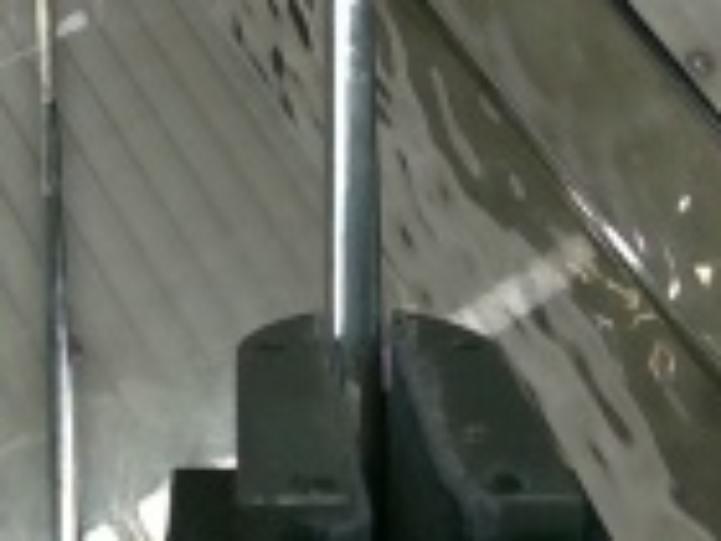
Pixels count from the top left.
farthest of the spot at column 48, row 445 and the spot at column 28, row 100:
The spot at column 28, row 100.
the spot at column 28, row 100 ↔ the spot at column 48, row 445 distance:
88 millimeters.
farther item, the spot at column 646, row 322 vs the spot at column 218, row 512:
The spot at column 646, row 322.
depth at the spot at column 182, row 131:
271 millimeters.
the spot at column 548, row 373 depth from viewpoint:
219 millimeters.
